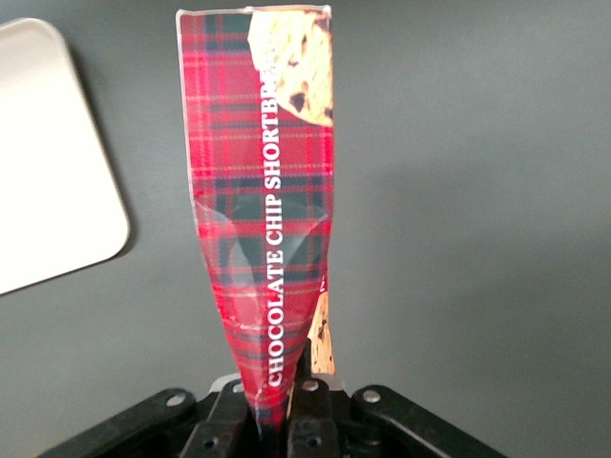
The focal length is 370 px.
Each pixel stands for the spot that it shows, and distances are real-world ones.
**Question:** Can you estimate how far the spot at (40, 430) is from the spot at (20, 116)?
**Answer:** 34.6 cm

**Question:** Tell me how far into the scene the tray at (49, 162) sits, measured from the camera.
**Answer:** 39.1 cm

